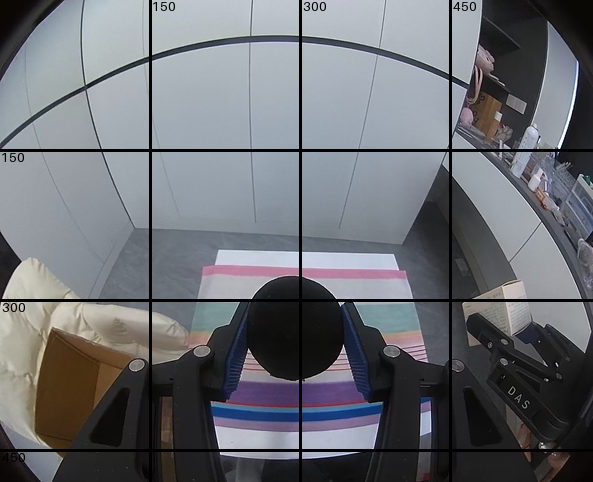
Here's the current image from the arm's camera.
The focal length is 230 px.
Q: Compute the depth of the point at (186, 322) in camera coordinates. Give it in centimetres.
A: 94.8 cm
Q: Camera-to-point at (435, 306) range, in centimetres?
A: 106.7 cm
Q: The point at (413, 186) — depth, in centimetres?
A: 102.0 cm
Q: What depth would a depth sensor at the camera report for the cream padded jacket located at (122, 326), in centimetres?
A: 41.7 cm
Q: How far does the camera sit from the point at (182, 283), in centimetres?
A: 107.7 cm
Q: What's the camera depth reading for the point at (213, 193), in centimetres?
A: 111.0 cm
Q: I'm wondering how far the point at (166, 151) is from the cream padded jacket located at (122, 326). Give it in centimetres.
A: 85.5 cm
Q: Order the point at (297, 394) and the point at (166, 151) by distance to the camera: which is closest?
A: the point at (297, 394)
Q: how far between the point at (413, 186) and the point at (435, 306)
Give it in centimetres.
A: 66.3 cm
